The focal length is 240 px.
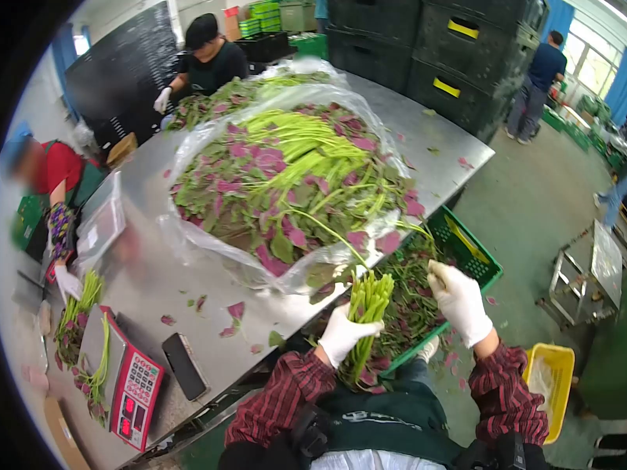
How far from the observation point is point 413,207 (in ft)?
1.95

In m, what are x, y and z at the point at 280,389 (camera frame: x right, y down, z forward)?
(-0.063, 0.245, 0.329)

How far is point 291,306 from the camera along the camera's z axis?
0.51m

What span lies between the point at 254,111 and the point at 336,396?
78.4 cm

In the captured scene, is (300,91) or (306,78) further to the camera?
(306,78)

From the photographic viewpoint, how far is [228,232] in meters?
0.51

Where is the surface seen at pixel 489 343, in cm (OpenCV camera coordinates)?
(25.1, 16.0, 25.5)

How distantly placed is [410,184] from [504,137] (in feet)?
8.48

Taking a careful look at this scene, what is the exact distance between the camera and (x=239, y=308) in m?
0.53

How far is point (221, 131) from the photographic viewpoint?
2.080 feet

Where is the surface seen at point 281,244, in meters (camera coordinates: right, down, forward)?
(-0.065, 0.019, 0.491)

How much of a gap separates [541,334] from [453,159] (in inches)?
57.12

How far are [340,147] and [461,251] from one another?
719 mm

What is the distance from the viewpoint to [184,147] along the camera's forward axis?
60.6 centimetres

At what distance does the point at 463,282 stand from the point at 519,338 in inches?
56.58

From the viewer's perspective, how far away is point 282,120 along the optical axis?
0.65m

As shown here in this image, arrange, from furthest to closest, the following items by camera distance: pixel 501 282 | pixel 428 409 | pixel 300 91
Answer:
pixel 501 282 > pixel 300 91 > pixel 428 409

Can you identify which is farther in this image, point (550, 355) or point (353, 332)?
point (550, 355)

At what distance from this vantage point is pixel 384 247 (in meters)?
0.58

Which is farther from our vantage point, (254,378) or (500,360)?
(254,378)

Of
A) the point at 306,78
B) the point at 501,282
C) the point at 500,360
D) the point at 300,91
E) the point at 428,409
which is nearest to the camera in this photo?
the point at 500,360

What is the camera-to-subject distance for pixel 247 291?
0.55m

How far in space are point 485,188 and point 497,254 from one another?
0.69m
